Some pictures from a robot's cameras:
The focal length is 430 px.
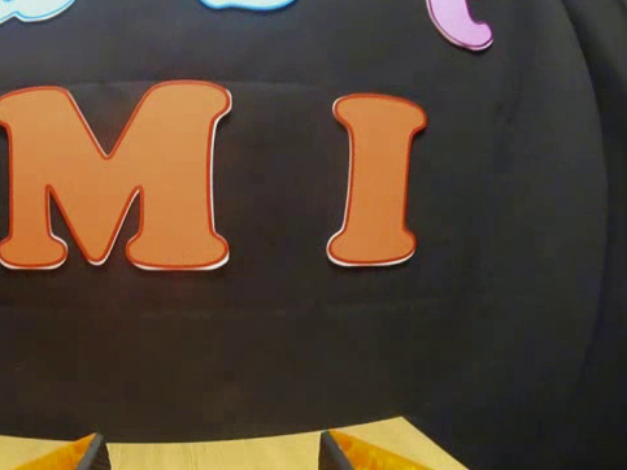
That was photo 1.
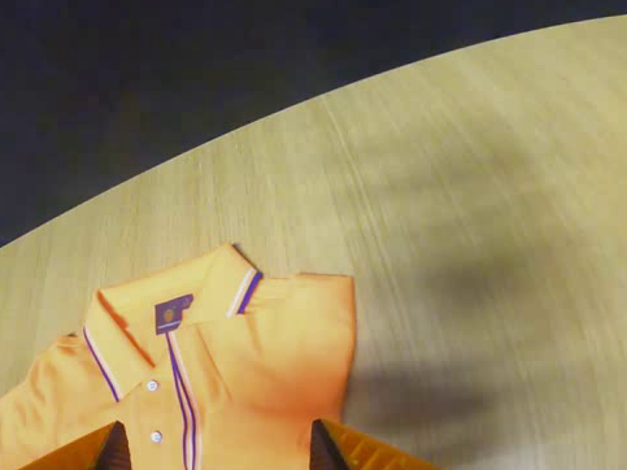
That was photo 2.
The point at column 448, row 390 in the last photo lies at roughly 22.1 centimetres from the camera.
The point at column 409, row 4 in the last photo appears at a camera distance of 29.9 centimetres.
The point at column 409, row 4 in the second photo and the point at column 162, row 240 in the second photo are 32.9 centimetres apart.
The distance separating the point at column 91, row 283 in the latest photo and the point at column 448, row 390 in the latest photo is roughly 33.9 centimetres.
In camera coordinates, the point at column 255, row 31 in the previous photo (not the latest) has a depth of 58.6 centimetres.
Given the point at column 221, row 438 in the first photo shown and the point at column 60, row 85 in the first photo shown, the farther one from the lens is the point at column 221, row 438 in the first photo shown.
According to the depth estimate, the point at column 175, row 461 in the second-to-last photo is 56.4 centimetres from the camera.
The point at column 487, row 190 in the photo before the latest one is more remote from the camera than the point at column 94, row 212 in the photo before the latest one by 23.0 centimetres.
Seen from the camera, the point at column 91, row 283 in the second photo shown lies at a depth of 36.8 centimetres.
